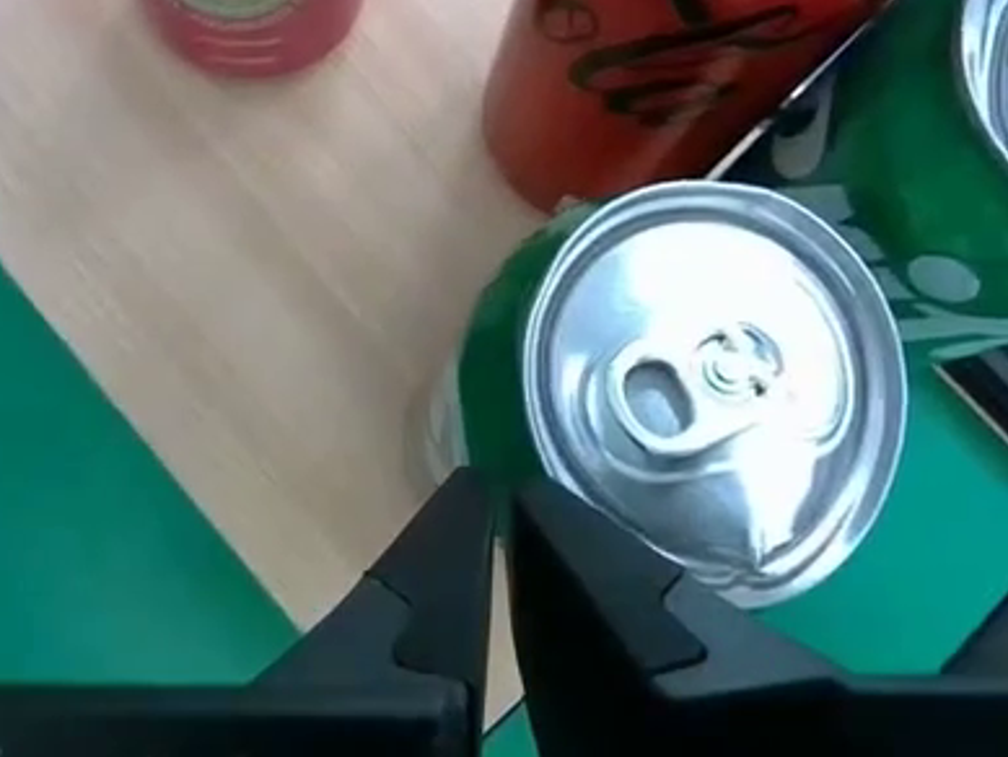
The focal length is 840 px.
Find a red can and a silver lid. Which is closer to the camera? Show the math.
Red can: pixel (687, 9), depth ≈ 14.2 cm
Silver lid: pixel (711, 361), depth ≈ 11.1 cm
Depths: 11.1 < 14.2
Closer: silver lid
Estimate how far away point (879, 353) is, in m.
0.117
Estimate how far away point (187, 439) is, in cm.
22.3
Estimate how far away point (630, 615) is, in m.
0.068
